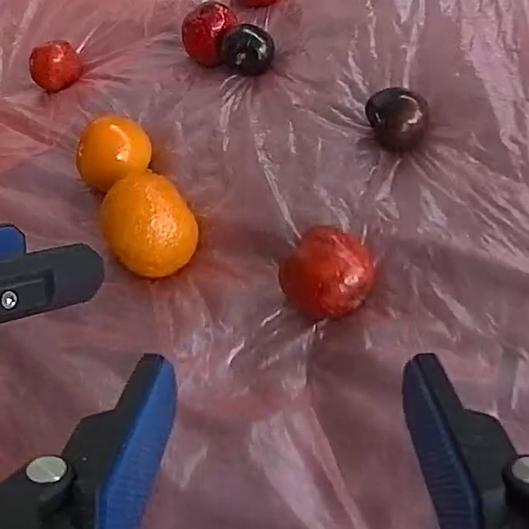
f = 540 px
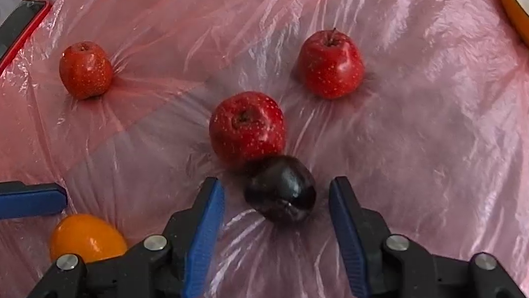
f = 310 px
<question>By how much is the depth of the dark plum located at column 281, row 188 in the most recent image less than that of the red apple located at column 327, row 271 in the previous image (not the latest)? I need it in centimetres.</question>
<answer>7.6 centimetres.</answer>
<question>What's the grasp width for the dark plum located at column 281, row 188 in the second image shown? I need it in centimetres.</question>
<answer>2.8 centimetres.</answer>
